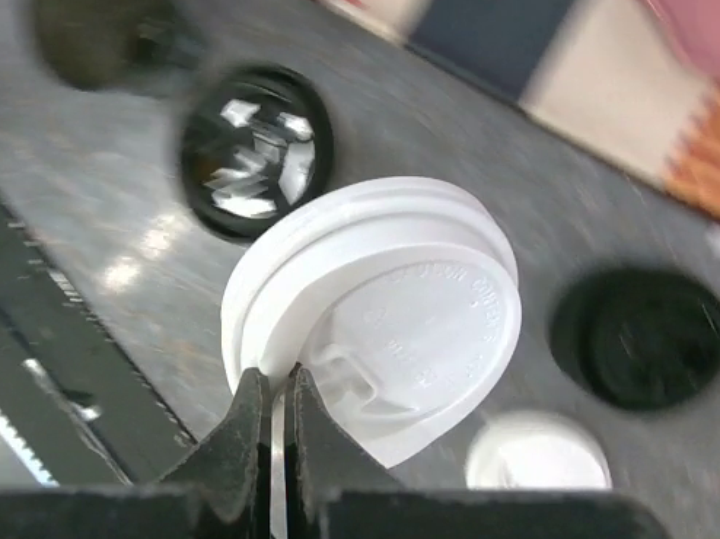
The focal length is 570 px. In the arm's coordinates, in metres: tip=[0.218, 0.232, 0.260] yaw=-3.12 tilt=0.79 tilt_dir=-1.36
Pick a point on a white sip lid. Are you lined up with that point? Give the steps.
White sip lid: pixel (384, 286)
Where the gripper would land if lowered straight down: (352, 299)
Error right in the picture ≈ 0.026 m
Error up in the picture ≈ 0.025 m
Picture right, in the arm's axes = (cos(yaw), sin(yaw)) = (cos(-3.12), sin(-3.12)) = (-1.000, -0.022)
Picture up, in the arm's axes = (-sin(yaw), cos(yaw)) = (0.022, -1.000)
Move = error right * picture right + error up * picture up = 0.026 * (-1.000, -0.022) + 0.025 * (0.022, -1.000) = (-0.025, -0.026) m
New position = tip + move = (0.218, 0.232) + (-0.025, -0.026) = (0.193, 0.206) m
Distance to move = sqrt((-0.025)^2 + (-0.026)^2) = 0.036 m
Lined up (within 0.02 m)? 0.036 >= 0.02, so no
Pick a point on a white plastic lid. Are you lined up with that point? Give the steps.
White plastic lid: pixel (529, 450)
Where the gripper would land if lowered straight down: (352, 299)
Error right in the picture ≈ 0.114 m
Error up in the picture ≈ -0.094 m
Picture right, in the arm's axes = (cos(yaw), sin(yaw)) = (cos(-3.12), sin(-3.12)) = (-1.000, -0.022)
Picture up, in the arm's axes = (-sin(yaw), cos(yaw)) = (0.022, -1.000)
Move = error right * picture right + error up * picture up = 0.114 * (-1.000, -0.022) + (-0.094) * (0.022, -1.000) = (-0.116, 0.091) m
New position = tip + move = (0.218, 0.232) + (-0.116, 0.091) = (0.102, 0.323) m
Distance to move = sqrt((-0.116)^2 + 0.091^2) = 0.147 m
Lined up (within 0.02 m)? 0.147 >= 0.02, so no
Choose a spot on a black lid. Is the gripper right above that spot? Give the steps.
Black lid: pixel (257, 140)
Where the gripper would land if lowered straight down: (352, 299)
Error right in the picture ≈ -0.036 m
Error up in the picture ≈ 0.086 m
Picture right, in the arm's axes = (cos(yaw), sin(yaw)) = (cos(-3.12), sin(-3.12)) = (-1.000, -0.022)
Picture up, in the arm's axes = (-sin(yaw), cos(yaw)) = (0.022, -1.000)
Move = error right * picture right + error up * picture up = -0.036 * (-1.000, -0.022) + 0.086 * (0.022, -1.000) = (0.038, -0.085) m
New position = tip + move = (0.218, 0.232) + (0.038, -0.085) = (0.256, 0.147) m
Distance to move = sqrt(0.038^2 + (-0.085)^2) = 0.093 m
Lined up (within 0.02 m)? 0.093 >= 0.02, so no
